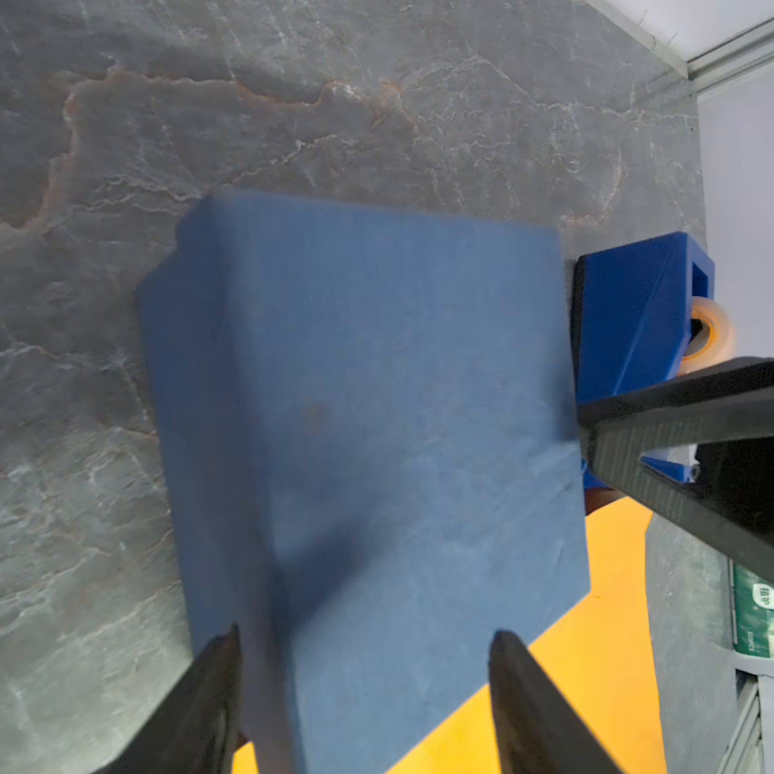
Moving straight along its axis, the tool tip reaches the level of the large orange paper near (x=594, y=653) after 16 cm.
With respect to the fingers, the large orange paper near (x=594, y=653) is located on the right.
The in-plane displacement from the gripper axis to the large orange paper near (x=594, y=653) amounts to 18 cm right and 21 cm down.
